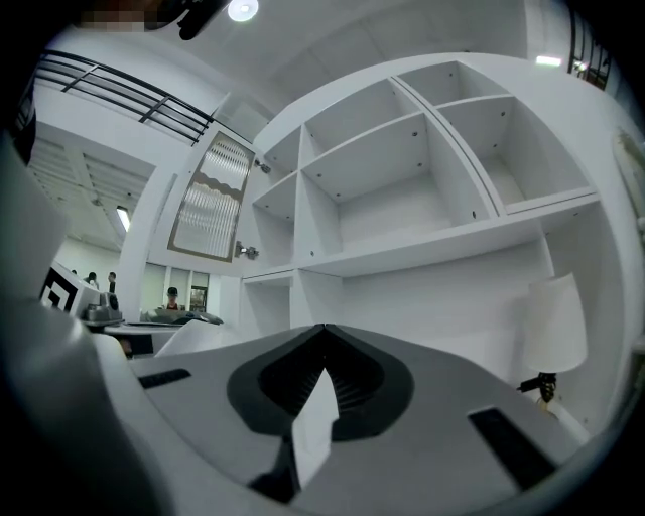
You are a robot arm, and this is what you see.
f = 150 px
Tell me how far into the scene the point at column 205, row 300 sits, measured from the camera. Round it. Roughly 5.21 m from the viewpoint.
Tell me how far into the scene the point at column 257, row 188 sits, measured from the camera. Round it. Roughly 0.65 m from the viewpoint.
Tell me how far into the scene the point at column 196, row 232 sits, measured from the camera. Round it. Roughly 0.41 m from the viewpoint.
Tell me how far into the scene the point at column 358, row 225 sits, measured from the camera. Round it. Roughly 0.57 m from the viewpoint.
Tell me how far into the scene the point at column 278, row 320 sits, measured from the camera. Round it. Roughly 0.59 m from the viewpoint.
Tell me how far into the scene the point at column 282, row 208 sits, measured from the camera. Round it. Roughly 0.67 m from the viewpoint.
